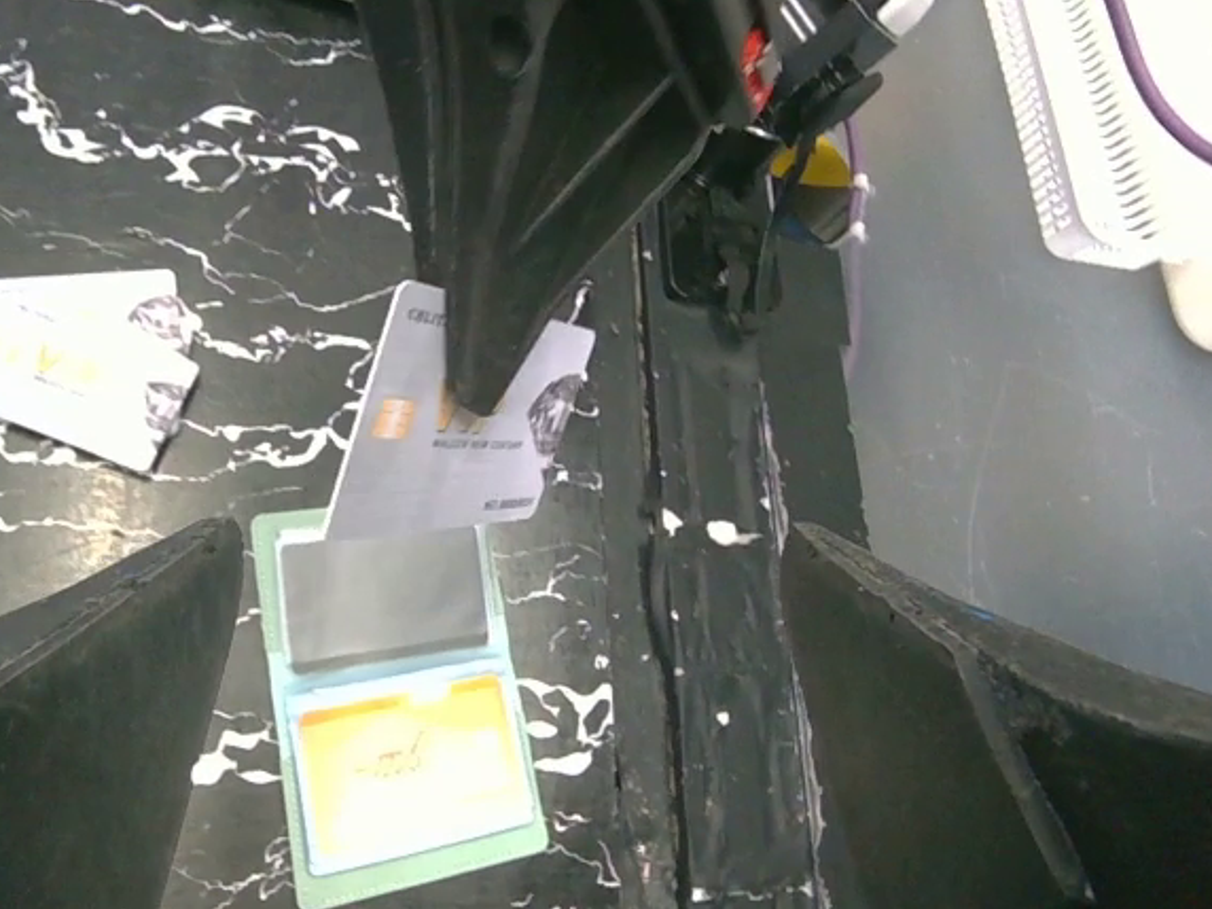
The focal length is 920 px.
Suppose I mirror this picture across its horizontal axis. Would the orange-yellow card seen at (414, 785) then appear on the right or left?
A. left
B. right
A.
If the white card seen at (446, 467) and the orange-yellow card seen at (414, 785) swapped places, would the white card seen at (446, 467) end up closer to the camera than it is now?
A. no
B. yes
A.
